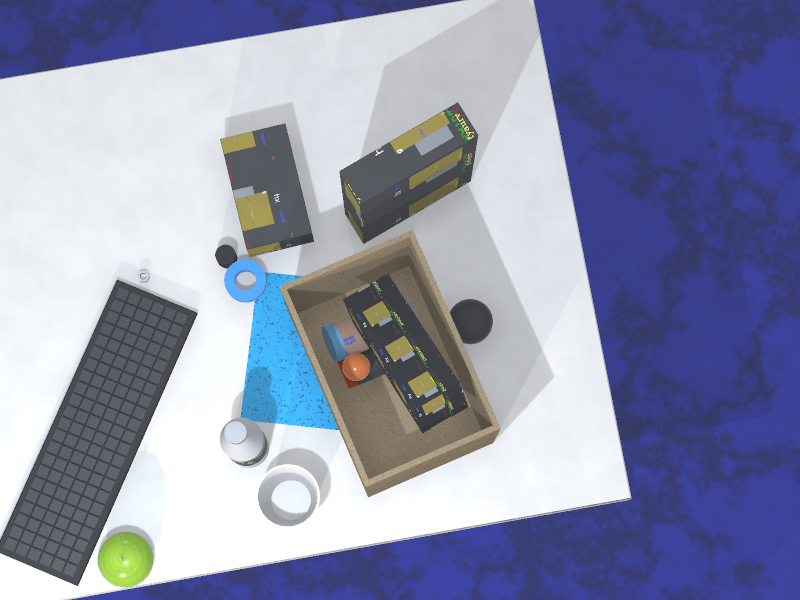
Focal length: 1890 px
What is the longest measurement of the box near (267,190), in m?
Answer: approx. 0.18 m
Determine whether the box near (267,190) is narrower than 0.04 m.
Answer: no
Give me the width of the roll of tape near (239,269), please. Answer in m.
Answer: approx. 0.06 m
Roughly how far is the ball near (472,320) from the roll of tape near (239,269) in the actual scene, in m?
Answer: approx. 0.36 m
